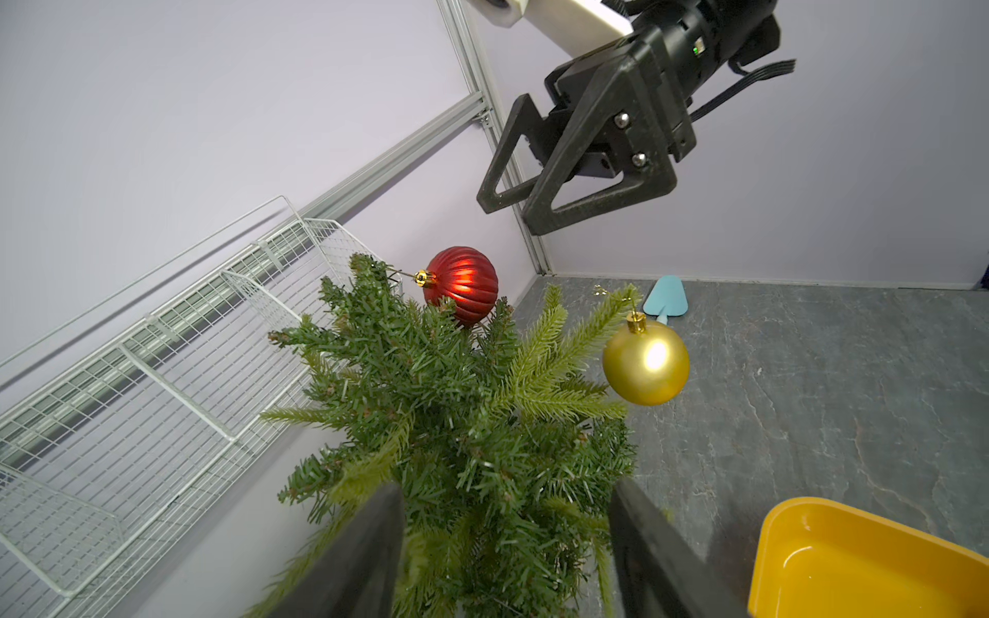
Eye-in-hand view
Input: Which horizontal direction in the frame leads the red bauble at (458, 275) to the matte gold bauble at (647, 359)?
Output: right
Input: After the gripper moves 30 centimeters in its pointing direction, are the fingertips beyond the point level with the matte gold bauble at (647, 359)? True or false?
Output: true
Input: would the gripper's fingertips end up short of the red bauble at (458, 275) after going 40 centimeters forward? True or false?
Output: false
